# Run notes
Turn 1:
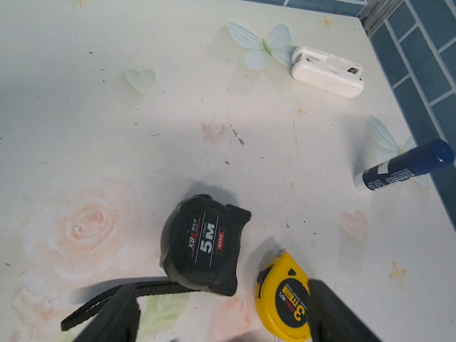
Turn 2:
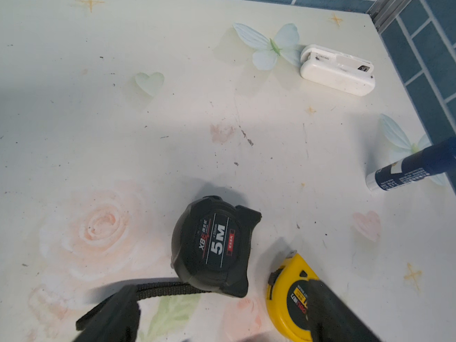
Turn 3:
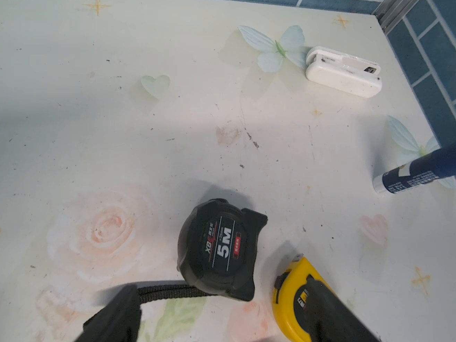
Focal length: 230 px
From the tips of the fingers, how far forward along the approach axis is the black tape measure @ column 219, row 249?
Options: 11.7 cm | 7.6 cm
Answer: 7.6 cm
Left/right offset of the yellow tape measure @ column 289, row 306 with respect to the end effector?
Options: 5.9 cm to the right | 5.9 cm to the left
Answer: 5.9 cm to the right
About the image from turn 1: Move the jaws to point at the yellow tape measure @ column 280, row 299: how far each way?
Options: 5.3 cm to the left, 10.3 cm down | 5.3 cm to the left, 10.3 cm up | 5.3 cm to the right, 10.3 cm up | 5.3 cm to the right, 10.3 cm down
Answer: 5.3 cm to the right, 10.3 cm down
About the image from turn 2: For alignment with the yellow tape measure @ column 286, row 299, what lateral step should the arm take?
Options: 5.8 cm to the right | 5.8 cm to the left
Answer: 5.8 cm to the right
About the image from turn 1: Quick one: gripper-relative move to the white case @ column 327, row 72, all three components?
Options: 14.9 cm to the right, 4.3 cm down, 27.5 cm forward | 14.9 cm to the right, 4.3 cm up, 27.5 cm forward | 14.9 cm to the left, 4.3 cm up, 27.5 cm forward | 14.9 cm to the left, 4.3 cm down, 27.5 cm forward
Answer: 14.9 cm to the right, 4.3 cm up, 27.5 cm forward
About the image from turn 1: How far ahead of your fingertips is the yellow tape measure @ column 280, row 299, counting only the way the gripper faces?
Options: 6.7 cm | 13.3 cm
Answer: 6.7 cm
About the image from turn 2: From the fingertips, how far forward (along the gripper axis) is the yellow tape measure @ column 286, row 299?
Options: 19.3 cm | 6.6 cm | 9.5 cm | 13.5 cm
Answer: 6.6 cm
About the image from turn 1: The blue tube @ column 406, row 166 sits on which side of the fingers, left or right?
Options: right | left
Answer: right
